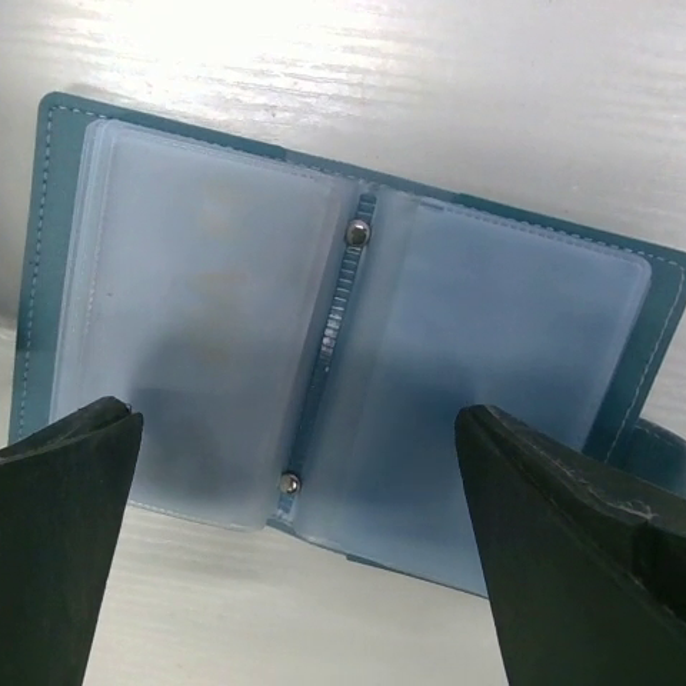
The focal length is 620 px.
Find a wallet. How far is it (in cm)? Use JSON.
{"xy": [303, 300], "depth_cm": 15.5}
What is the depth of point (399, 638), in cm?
19.4
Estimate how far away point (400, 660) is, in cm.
19.7
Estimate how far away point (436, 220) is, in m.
0.15
